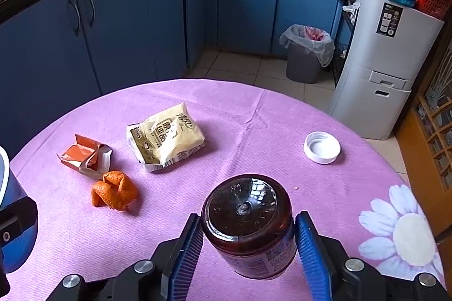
### Which should a helper touch first if told to work through the objects from right to left in this photo, the white jar lid or the cream snack wrapper?
the white jar lid

### Starting from the middle of the photo, should the arm slide right or left to avoid the white jar lid?
left

